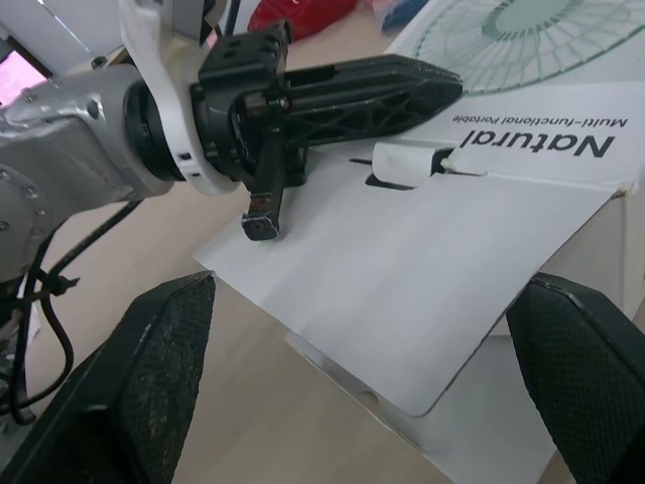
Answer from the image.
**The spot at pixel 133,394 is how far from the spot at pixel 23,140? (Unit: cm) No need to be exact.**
16 cm.

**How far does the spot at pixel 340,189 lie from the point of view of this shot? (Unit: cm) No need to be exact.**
17 cm.

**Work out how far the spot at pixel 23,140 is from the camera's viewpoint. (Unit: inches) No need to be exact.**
7 in.

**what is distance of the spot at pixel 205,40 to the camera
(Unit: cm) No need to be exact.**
17 cm.

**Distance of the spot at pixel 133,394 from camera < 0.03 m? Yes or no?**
No.

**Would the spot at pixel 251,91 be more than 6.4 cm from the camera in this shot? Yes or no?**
Yes.

